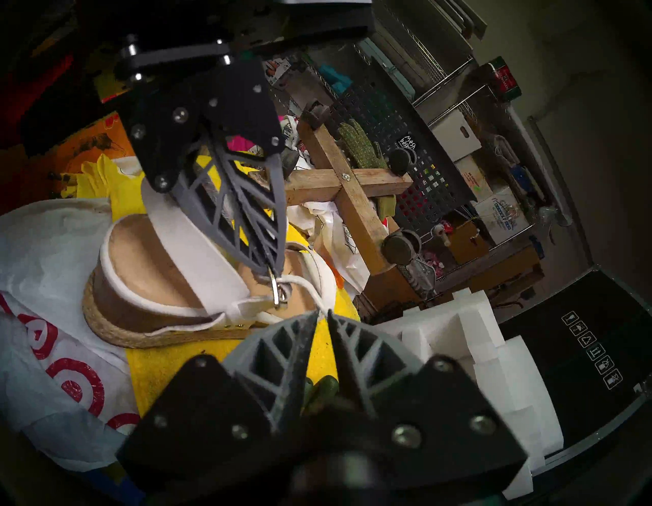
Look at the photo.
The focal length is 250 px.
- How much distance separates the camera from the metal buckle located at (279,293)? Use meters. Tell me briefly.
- Roughly 0.128m.
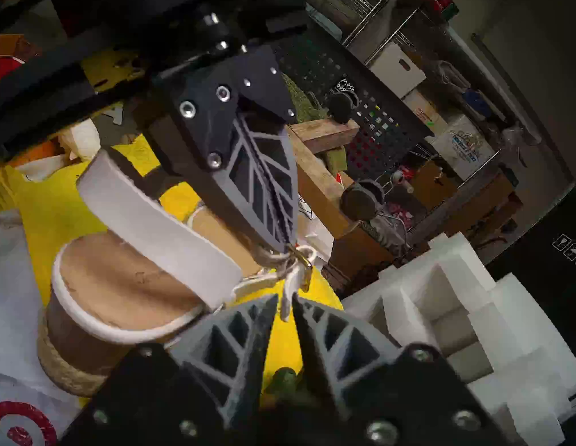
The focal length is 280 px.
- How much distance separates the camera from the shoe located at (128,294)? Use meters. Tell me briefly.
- Roughly 0.104m.
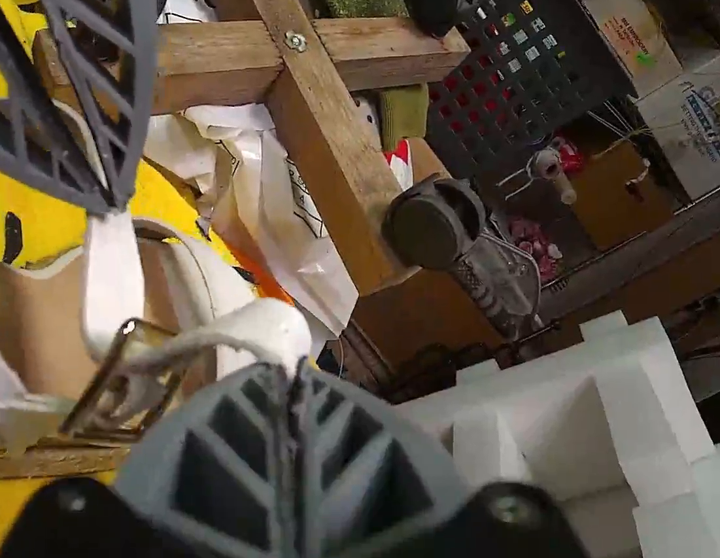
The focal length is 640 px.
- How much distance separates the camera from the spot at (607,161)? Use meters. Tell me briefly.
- Roughly 2.137m.
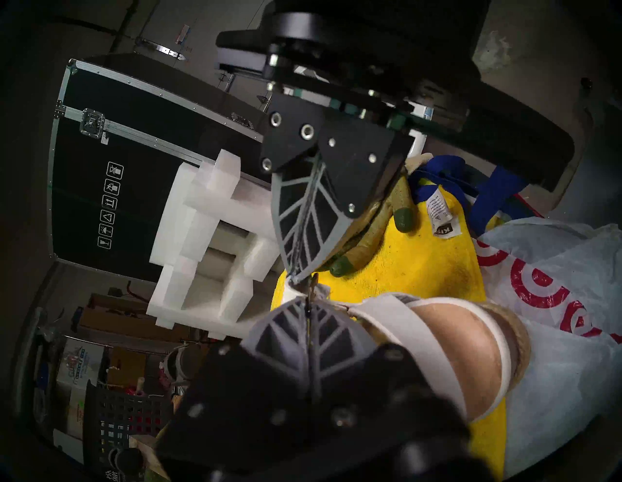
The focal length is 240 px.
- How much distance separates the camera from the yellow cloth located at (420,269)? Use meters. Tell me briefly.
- Roughly 0.204m.
